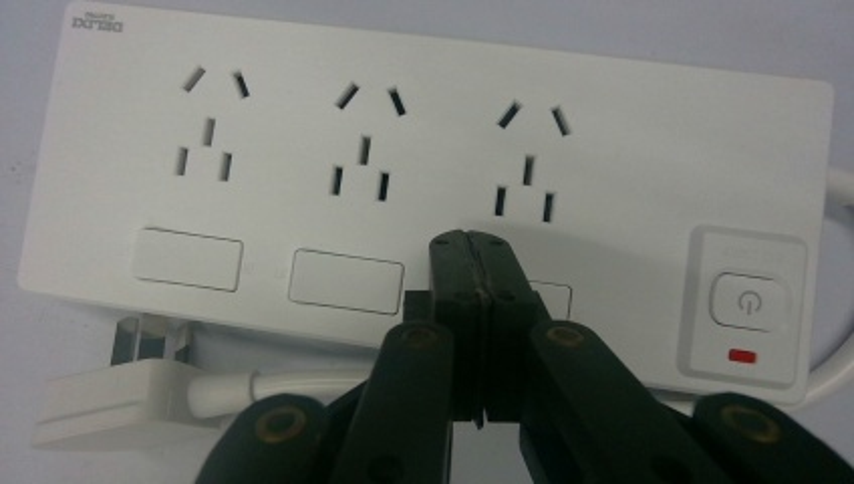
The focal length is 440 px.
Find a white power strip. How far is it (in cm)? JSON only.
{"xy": [423, 190], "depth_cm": 11.7}
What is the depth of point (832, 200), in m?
0.13
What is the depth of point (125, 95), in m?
0.12
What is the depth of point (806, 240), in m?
0.11
